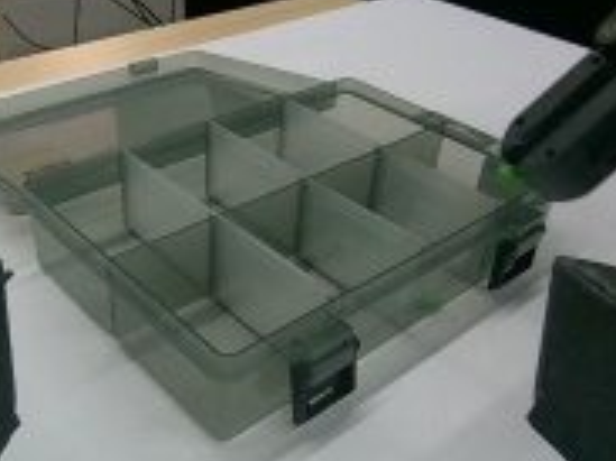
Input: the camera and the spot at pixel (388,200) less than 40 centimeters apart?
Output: yes
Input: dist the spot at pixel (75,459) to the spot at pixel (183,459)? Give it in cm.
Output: 3
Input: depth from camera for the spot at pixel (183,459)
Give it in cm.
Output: 23
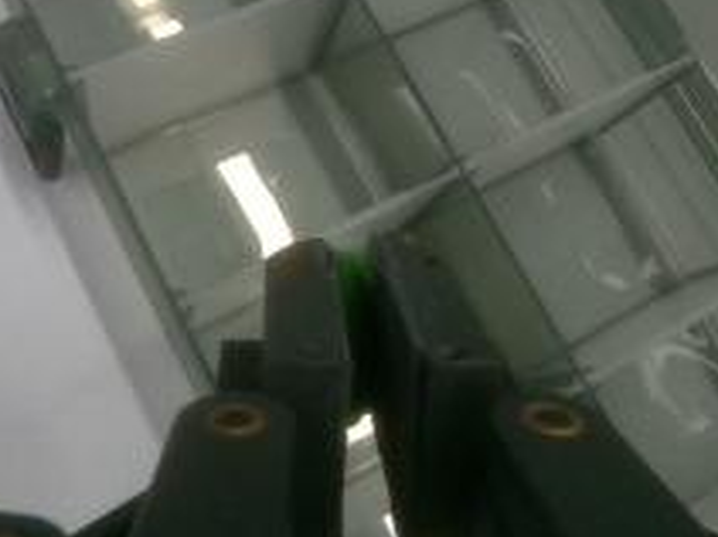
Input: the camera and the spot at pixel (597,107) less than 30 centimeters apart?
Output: yes
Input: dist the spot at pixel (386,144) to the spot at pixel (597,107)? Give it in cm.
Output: 5
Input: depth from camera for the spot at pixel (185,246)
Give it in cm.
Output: 17
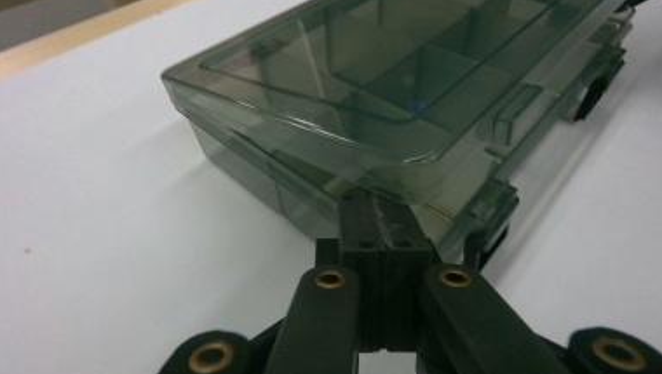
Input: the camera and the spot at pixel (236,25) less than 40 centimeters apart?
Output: yes
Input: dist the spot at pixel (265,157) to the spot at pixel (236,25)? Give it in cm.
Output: 20
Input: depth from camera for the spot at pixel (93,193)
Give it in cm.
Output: 18
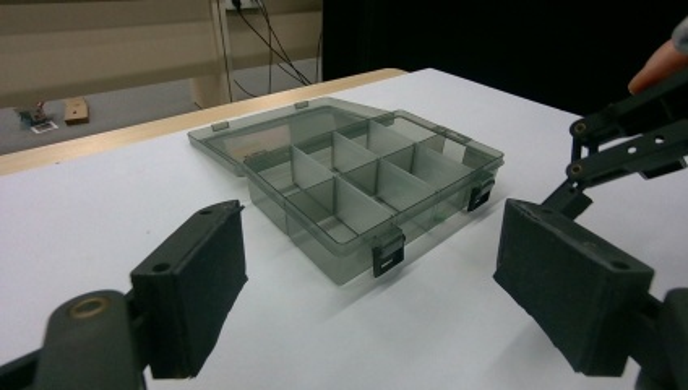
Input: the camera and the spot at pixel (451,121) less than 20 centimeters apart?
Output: no
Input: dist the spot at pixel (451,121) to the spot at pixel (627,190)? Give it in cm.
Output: 21
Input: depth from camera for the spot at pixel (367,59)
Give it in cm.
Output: 138
